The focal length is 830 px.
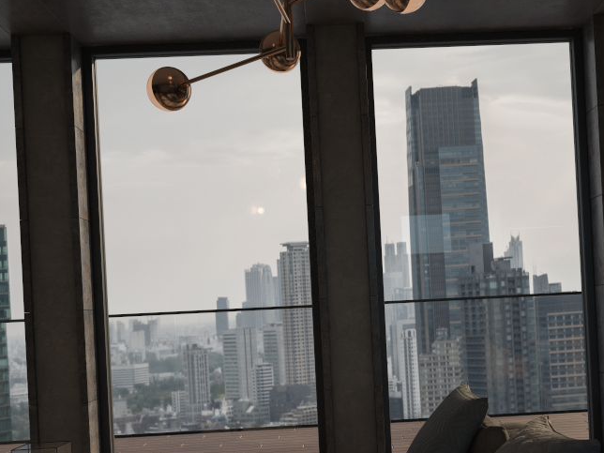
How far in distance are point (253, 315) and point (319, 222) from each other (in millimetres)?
819

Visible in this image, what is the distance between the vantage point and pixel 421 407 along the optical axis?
5.61 metres

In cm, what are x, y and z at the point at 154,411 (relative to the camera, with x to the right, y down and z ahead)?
(-101, 127, 568)

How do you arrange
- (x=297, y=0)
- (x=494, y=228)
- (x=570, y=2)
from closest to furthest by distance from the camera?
(x=297, y=0)
(x=570, y=2)
(x=494, y=228)

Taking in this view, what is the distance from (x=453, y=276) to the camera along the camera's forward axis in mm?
5702

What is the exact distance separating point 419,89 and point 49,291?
9.32 feet

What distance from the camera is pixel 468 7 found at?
5394 mm

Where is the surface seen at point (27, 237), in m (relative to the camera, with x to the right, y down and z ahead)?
(-1.77, 0.08, 5.54)

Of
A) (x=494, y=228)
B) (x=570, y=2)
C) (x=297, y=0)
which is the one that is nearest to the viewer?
(x=297, y=0)

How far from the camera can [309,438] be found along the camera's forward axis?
221 inches

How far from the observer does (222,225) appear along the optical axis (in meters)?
5.80

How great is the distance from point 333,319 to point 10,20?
273 cm

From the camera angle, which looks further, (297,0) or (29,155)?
(29,155)

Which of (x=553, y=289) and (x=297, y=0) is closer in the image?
(x=297, y=0)

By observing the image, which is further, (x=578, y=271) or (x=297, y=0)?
(x=578, y=271)

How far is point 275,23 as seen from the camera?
5.60 meters

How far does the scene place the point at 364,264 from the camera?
5.47 meters

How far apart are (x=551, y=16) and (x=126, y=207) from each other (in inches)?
124

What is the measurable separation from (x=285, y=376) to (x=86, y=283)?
1457mm

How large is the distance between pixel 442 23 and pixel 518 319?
6.81ft

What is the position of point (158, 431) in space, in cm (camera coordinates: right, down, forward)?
(-99, 141, 567)

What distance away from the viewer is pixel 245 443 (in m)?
5.64

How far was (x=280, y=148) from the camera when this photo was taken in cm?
585
